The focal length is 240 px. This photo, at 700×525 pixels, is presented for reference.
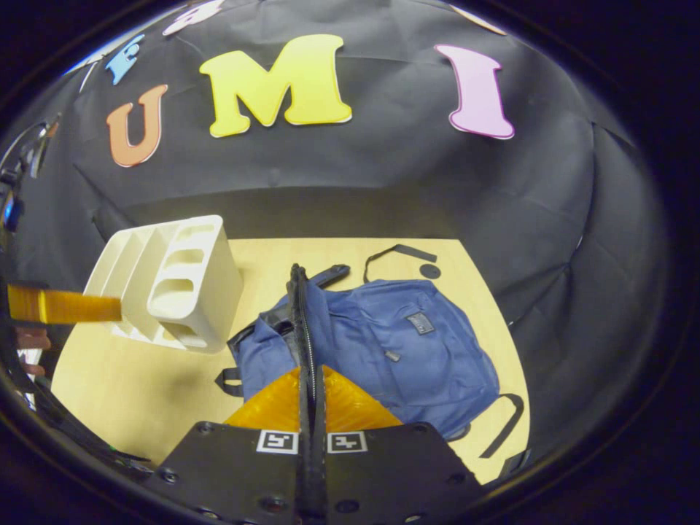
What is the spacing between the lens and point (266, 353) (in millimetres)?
360

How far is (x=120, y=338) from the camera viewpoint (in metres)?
0.38

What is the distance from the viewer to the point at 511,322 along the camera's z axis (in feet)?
2.57

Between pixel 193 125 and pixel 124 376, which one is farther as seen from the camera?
pixel 193 125

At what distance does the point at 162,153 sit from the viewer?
0.48 metres

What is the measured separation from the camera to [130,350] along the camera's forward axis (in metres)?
0.36

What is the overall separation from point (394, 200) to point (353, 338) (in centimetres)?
41.2

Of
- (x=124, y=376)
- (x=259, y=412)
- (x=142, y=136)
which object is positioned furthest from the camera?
(x=142, y=136)

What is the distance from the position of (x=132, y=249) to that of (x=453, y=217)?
84.5cm

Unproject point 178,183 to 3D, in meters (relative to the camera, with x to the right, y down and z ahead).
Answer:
(-0.492, -0.289, 0.548)

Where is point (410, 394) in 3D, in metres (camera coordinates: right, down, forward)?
(0.089, 0.194, 0.271)

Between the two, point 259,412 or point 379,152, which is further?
point 379,152

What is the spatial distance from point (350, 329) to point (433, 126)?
516 mm

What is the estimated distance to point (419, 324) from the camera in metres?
0.39

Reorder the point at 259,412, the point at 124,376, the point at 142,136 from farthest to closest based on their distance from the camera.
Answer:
the point at 142,136
the point at 124,376
the point at 259,412

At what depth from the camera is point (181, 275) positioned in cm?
35.2

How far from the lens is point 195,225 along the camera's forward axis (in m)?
0.41

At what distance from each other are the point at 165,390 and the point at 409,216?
756 mm

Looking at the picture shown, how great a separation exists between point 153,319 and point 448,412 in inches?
24.14

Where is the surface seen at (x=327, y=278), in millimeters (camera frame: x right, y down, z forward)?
(-51, 41, 543)

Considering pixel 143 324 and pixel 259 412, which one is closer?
pixel 259 412

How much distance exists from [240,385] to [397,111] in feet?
2.30

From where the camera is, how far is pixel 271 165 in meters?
0.54
